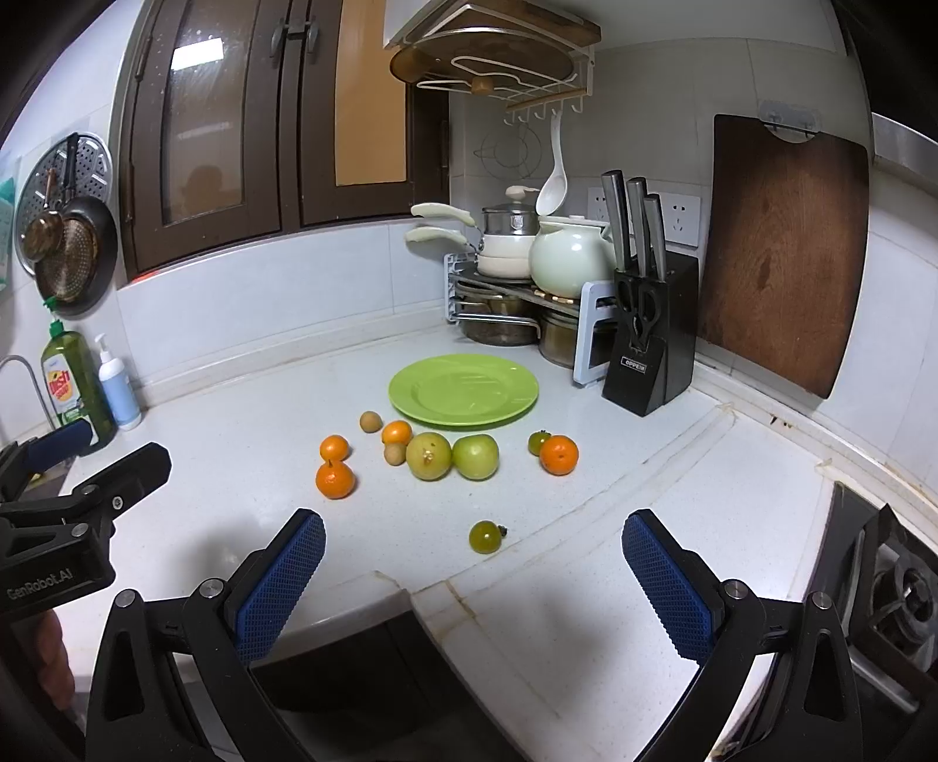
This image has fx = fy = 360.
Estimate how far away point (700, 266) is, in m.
0.490
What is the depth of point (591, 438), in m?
0.448
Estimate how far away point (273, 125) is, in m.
0.488
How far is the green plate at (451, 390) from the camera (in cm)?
52.3
